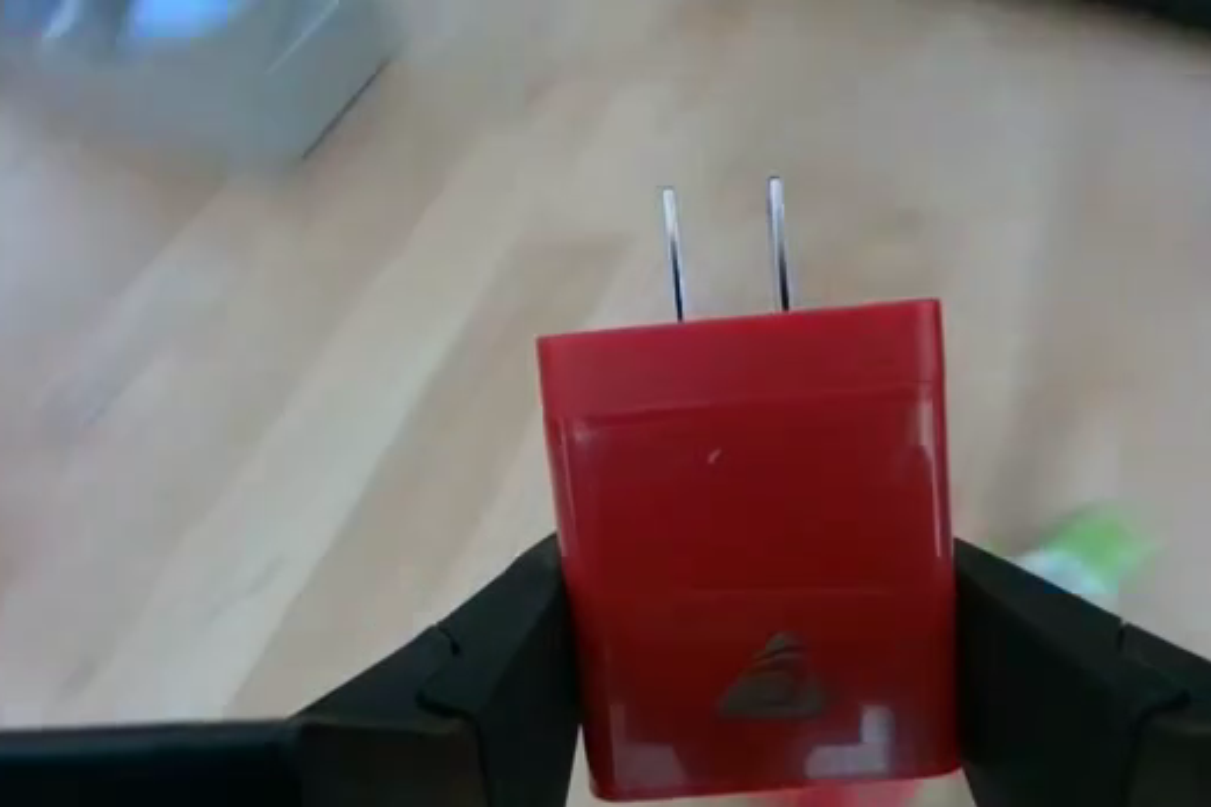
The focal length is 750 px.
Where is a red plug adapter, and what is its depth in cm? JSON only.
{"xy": [748, 546], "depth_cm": 8.4}
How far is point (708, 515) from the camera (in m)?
0.084
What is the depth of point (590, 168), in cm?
36.8
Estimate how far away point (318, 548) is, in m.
0.275
